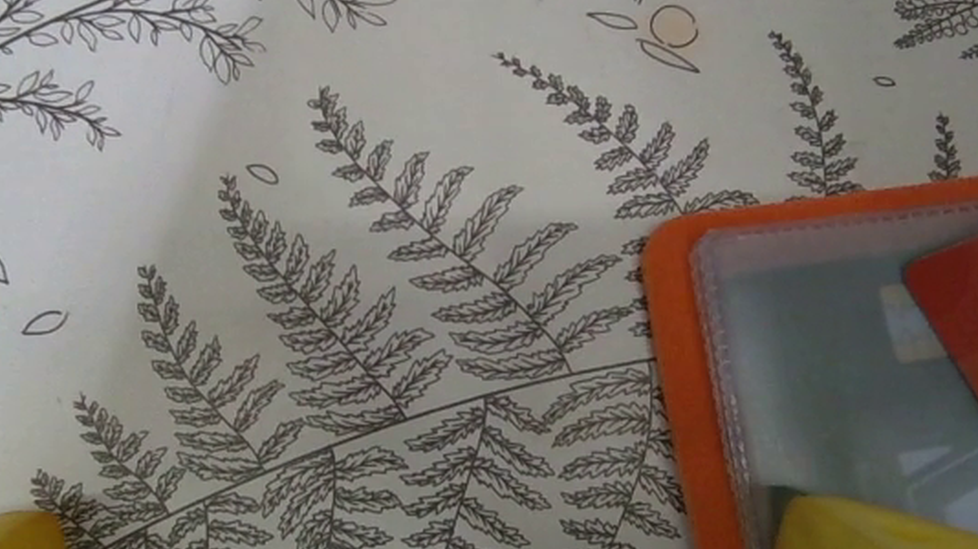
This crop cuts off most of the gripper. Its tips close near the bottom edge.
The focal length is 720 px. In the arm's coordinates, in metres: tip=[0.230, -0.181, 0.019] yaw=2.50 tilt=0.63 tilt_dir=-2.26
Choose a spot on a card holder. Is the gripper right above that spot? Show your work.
Card holder: pixel (841, 370)
Where the gripper would land: (419, 531)
Offset right in the image ≈ 0.060 m
Offset up in the image ≈ 0.021 m
Image right, in the arm's axes = (cos(yaw), sin(yaw)) = (cos(2.50), sin(2.50)) = (-0.801, 0.598)
Image up, in the arm's axes = (-sin(yaw), cos(yaw)) = (-0.598, -0.801)
Move = offset right × image right + offset up × image up = 0.060 × (-0.801, 0.598) + 0.021 × (-0.598, -0.801) = (-0.061, 0.019) m
Goal = tip + move = (0.230, -0.181) + (-0.061, 0.019) = (0.169, -0.162) m
Length of the move = √((-0.061)² + 0.019²) = 0.064 m
Lined up (within 0.02 m)? 0.064 ≥ 0.02, so no
